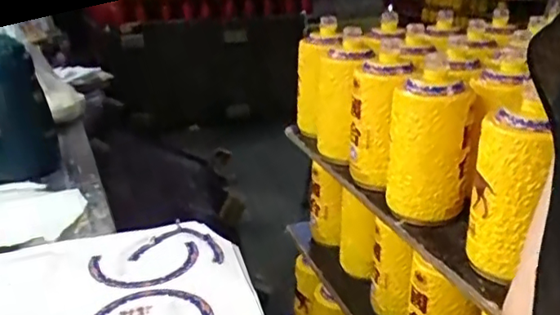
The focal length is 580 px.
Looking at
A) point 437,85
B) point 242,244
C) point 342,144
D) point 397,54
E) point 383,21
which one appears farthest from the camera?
point 242,244

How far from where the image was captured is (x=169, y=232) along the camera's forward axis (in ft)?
2.188

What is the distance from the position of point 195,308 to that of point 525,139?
1.079ft

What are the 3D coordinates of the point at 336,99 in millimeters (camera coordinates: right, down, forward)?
(81, -82, 836)

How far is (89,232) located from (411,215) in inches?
14.78

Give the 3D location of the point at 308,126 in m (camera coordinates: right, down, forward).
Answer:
(0.048, -0.051, 0.966)

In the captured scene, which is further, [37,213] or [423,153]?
[37,213]

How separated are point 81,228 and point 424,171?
0.414 m

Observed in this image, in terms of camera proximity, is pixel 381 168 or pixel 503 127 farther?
pixel 381 168

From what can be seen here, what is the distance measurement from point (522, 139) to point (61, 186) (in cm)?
61.4

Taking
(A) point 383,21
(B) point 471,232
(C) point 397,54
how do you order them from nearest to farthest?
(B) point 471,232 → (C) point 397,54 → (A) point 383,21

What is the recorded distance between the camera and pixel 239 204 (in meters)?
2.871

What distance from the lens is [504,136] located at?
20.55 inches

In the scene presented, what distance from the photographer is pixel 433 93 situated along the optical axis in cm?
64.8

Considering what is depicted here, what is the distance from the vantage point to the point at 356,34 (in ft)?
2.868

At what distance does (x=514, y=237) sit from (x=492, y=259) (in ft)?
0.110

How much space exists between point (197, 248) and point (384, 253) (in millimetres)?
298

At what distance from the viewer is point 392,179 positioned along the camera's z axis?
69.2cm

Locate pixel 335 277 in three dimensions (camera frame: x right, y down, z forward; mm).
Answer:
(96, 210, 1020)

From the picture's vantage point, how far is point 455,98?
64.0 cm

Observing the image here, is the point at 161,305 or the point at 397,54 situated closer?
the point at 161,305

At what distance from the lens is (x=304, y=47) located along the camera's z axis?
3.214 ft

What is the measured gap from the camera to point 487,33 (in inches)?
35.88
